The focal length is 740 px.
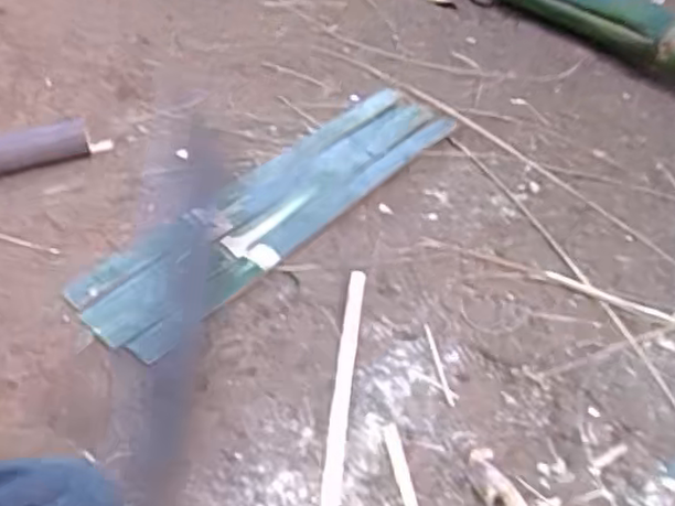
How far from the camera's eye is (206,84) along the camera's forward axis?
991 mm

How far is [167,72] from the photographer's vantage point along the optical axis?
102.4 cm

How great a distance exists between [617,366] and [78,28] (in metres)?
0.892

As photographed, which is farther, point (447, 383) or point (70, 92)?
point (70, 92)

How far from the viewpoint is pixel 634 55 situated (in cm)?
100.6

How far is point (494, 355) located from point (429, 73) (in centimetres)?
46.8

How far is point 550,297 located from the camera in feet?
2.331

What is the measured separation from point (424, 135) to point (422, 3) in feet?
1.062

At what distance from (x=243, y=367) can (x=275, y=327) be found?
0.050m

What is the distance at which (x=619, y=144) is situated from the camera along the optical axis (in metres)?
0.894

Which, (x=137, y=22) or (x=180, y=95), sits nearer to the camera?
(x=180, y=95)

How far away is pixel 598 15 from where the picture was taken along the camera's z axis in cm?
101.6

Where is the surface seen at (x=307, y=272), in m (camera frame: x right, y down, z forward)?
(-0.030, 0.020, 0.733)

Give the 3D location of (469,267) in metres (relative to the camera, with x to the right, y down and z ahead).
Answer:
(0.133, 0.014, 0.746)

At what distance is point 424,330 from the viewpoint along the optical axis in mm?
682

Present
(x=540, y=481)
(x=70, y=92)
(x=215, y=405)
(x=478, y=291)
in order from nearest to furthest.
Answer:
(x=540, y=481), (x=215, y=405), (x=478, y=291), (x=70, y=92)

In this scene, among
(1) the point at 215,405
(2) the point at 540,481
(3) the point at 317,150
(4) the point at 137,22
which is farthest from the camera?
(4) the point at 137,22

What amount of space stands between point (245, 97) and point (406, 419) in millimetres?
525

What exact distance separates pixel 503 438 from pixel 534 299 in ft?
0.520

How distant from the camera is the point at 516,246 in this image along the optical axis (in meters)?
0.771

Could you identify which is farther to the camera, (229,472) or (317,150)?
(317,150)

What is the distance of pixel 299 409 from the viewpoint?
2.038 feet

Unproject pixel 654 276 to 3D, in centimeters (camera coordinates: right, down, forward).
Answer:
(31.0, 2.3, 72.8)
